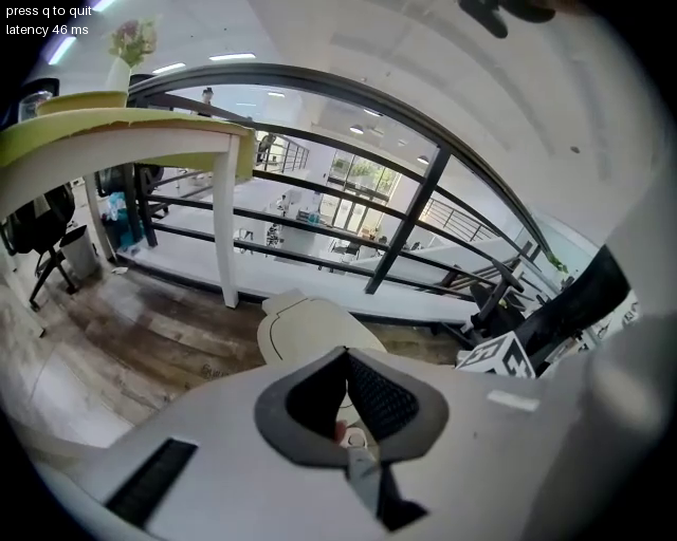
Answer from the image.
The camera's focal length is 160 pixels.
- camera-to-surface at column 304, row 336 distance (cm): 32
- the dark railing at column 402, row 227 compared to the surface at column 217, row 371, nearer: surface at column 217, row 371
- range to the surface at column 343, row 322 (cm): 38
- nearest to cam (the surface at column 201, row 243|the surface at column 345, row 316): surface at column 345, row 316
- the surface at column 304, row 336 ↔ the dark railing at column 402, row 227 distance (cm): 63
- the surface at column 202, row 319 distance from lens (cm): 58
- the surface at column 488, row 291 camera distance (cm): 71
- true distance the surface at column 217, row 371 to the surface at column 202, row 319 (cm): 26
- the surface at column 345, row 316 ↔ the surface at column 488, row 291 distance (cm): 88
